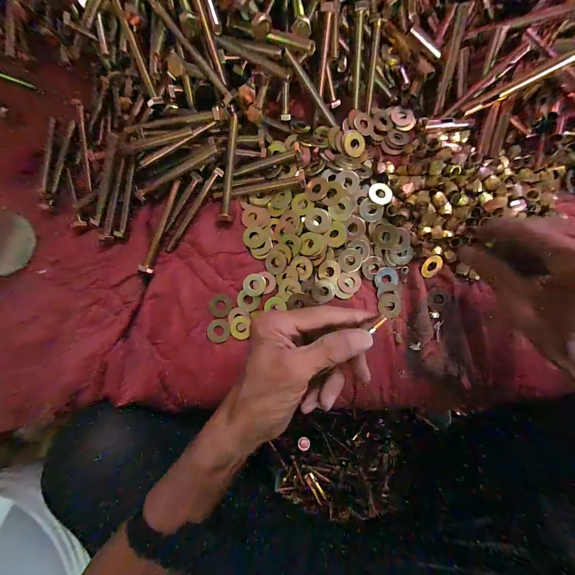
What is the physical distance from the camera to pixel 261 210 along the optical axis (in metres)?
0.293

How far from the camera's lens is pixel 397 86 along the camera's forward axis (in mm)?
292

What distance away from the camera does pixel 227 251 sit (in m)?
0.290

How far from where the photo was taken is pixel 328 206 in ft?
0.891

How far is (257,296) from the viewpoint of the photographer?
0.920ft

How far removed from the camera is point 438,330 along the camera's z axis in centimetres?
27.0

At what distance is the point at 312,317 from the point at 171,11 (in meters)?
0.306

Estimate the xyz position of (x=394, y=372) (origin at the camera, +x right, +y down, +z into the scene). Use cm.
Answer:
(10.8, 8.6, 26.9)

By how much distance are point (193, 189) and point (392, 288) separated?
236 mm

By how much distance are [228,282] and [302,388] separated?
0.470ft

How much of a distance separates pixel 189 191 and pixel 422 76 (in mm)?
270

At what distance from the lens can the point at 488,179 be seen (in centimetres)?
25.8

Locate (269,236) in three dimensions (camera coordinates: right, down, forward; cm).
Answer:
(-2.0, -5.5, 28.7)

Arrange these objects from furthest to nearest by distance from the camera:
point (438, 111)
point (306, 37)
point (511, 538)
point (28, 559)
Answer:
point (28, 559) > point (511, 538) > point (438, 111) > point (306, 37)

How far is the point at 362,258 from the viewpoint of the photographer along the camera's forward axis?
0.906 ft

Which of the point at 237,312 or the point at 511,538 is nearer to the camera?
the point at 237,312

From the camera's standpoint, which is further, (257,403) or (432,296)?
(432,296)

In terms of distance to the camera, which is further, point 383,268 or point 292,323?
point 383,268

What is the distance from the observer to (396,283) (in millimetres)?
278

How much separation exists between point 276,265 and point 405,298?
0.139 meters

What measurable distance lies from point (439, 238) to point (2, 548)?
951 mm

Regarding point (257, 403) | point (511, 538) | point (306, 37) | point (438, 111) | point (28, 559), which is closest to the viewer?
point (257, 403)

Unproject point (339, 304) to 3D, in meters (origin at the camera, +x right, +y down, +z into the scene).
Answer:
(0.054, 0.018, 0.279)
